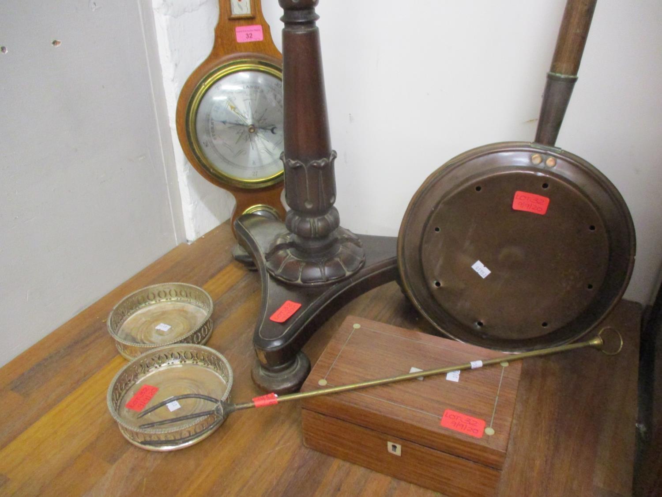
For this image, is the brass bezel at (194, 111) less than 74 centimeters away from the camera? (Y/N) N
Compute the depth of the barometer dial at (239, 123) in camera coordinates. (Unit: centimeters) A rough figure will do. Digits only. 121
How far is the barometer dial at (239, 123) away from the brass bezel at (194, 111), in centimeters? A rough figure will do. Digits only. 7
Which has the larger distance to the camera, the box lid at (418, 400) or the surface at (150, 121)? surface at (150, 121)
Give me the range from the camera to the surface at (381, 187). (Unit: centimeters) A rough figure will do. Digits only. 130
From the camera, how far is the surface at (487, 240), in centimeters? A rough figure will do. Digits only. 101
